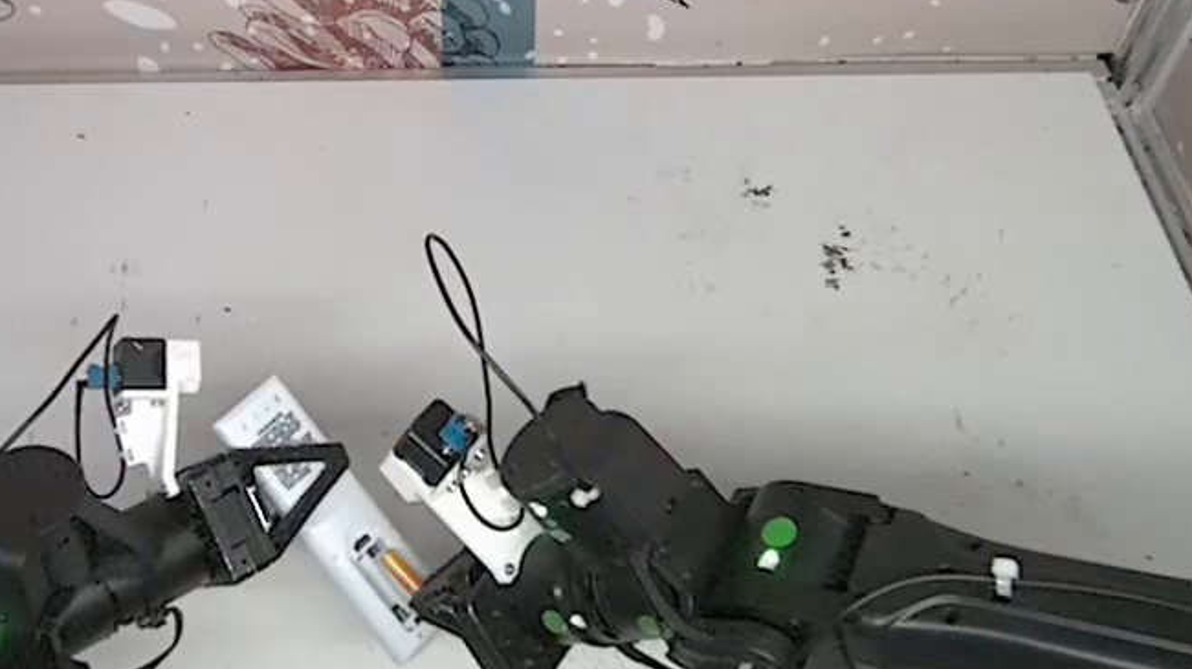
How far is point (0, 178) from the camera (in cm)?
118.8
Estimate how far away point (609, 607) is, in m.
0.641
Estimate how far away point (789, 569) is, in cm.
56.7
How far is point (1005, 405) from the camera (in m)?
1.027
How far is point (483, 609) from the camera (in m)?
0.672
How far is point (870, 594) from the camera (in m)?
0.538
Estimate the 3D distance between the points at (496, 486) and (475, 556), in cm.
29.6
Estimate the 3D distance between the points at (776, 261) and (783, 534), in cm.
55.3
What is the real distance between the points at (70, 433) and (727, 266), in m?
0.568
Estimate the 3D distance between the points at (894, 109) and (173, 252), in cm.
66.6
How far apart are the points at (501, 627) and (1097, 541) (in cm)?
51.0
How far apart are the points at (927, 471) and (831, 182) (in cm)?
28.0
